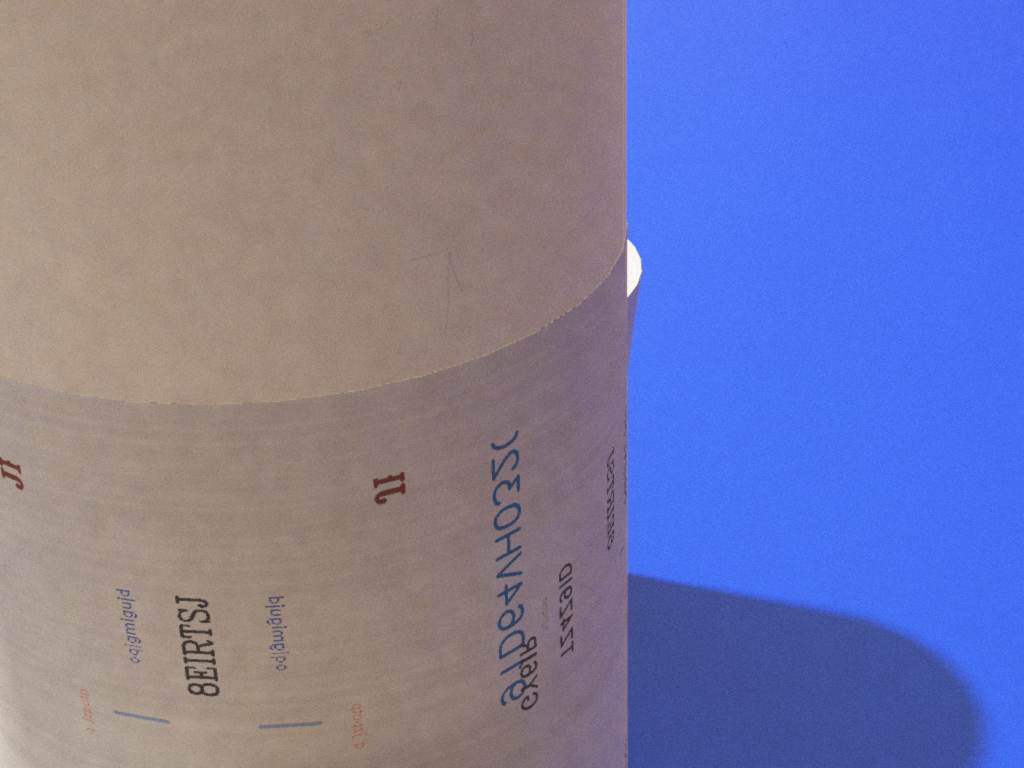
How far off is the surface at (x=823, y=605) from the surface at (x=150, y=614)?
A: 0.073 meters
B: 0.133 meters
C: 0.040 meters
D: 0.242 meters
D
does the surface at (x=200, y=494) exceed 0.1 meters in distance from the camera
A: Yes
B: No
A
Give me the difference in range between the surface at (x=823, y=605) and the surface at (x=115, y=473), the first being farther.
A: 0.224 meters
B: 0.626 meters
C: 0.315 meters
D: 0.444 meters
A
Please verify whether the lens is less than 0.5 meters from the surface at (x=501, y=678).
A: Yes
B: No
A
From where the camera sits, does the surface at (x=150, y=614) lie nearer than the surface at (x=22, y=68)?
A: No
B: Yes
A
